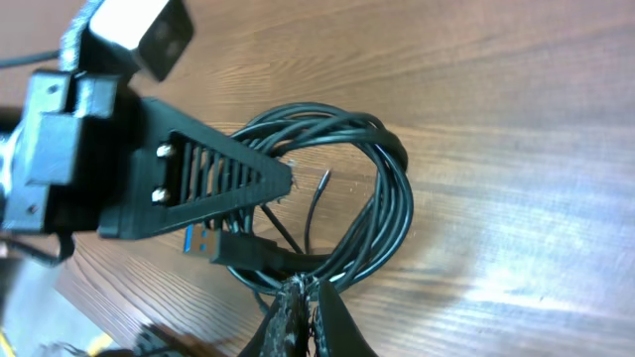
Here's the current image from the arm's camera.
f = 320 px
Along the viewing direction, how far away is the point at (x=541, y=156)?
315 millimeters
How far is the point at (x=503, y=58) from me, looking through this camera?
367 millimeters
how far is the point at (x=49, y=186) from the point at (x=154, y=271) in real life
523 millimeters
